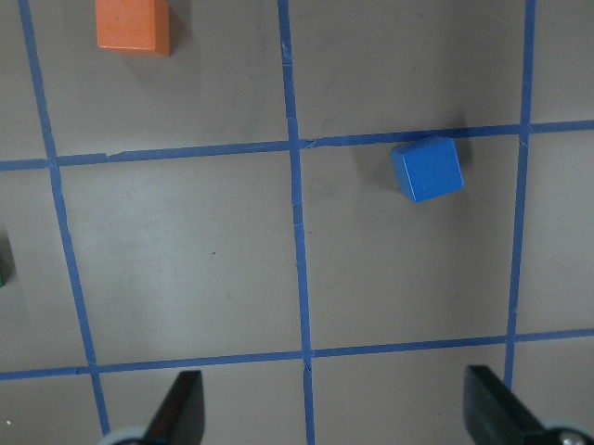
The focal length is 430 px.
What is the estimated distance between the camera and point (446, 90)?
1.415 ft

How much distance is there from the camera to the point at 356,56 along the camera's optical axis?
42.1 cm

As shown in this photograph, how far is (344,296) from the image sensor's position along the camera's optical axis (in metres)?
0.482

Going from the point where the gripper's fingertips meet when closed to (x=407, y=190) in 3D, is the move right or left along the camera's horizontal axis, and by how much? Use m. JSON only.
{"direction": "right", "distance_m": 0.095}

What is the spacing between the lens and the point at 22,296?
47.1cm

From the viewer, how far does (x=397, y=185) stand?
1.486 feet

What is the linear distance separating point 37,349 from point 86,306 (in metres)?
0.082

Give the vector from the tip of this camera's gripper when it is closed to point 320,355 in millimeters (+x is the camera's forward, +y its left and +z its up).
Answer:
(339, -13, -96)

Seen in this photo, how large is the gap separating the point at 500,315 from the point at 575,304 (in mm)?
88

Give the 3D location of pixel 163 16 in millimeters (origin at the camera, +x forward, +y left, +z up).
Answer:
(389, 122, 187)

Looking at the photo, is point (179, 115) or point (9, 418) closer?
point (179, 115)

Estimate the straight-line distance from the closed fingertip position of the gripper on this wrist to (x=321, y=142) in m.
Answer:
0.313

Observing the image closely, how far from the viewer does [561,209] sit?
0.465m

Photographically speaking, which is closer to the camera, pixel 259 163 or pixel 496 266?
pixel 259 163

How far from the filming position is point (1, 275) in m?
0.464

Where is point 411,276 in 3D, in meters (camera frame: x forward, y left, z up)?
(0.479, -0.125, -0.060)

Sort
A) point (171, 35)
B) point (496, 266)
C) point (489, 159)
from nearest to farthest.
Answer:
point (171, 35), point (489, 159), point (496, 266)

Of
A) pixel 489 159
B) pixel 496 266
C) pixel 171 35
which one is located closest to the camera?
pixel 171 35

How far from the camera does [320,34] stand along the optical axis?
1.363ft

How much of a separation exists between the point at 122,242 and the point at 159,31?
0.709 feet

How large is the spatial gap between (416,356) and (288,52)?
1.193ft

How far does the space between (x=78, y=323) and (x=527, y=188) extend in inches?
20.13

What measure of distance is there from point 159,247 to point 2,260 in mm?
169

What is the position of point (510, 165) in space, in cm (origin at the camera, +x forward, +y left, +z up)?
(45.1, -22.1, 6.0)

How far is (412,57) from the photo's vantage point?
0.423 metres

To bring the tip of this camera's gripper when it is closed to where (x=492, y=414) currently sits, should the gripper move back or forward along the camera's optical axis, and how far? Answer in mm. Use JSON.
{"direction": "back", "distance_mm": 37}
